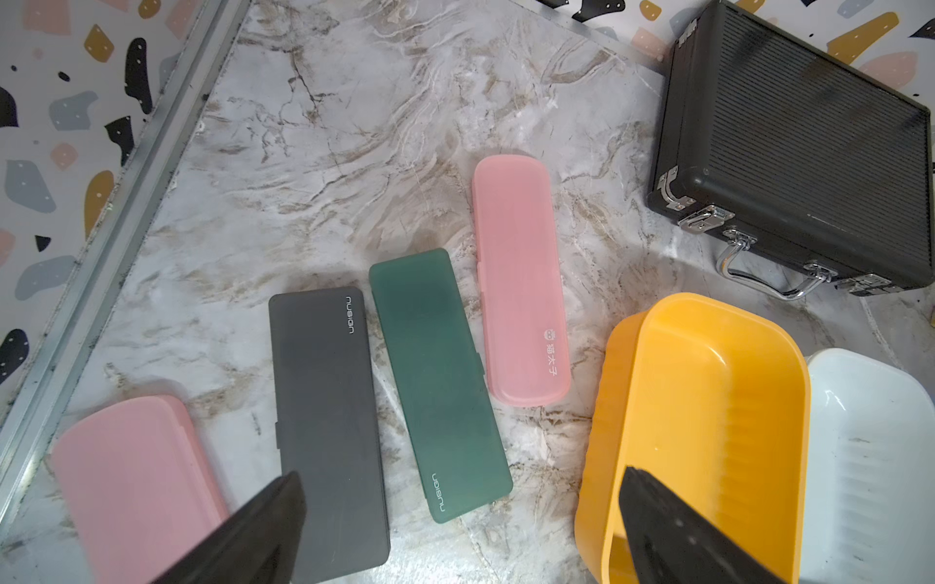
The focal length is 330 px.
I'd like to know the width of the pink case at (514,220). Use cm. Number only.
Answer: 7.6
